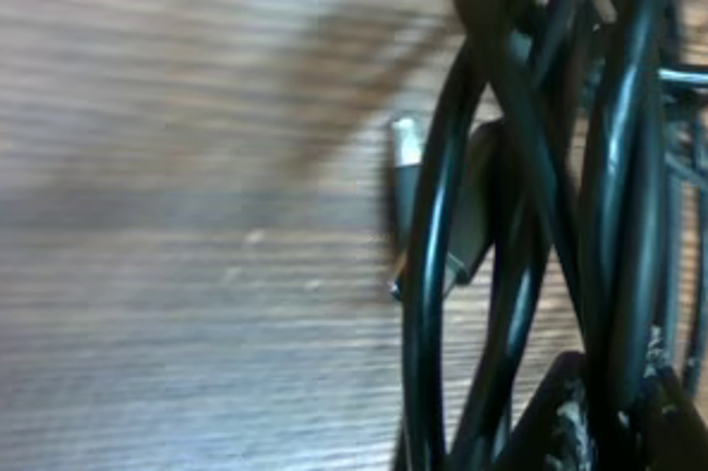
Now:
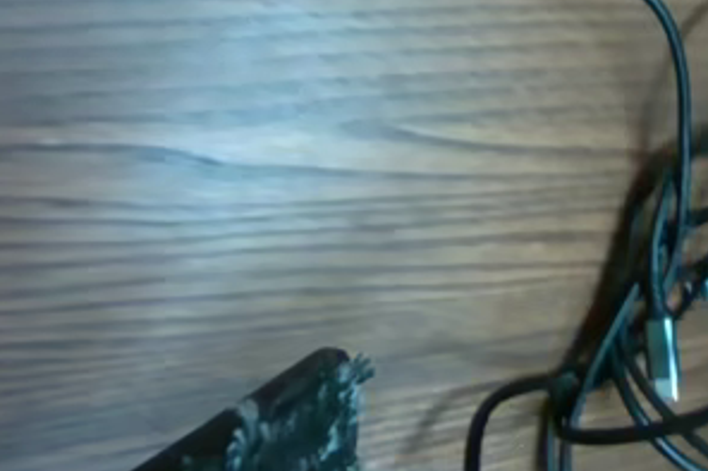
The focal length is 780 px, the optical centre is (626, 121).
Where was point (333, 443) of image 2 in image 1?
on the gripper
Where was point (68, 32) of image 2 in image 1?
out of view
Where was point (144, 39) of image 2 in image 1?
out of view
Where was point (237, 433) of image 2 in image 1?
on the gripper
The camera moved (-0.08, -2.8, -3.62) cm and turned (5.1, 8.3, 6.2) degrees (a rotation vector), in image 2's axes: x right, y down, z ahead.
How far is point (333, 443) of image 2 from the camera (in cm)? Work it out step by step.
In image 1: it moves with the camera, so can't triangulate
Depth ≈ 8.8 cm
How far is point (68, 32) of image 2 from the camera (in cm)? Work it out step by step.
In image 1: out of view, so can't triangulate
Depth ≈ 20.2 cm
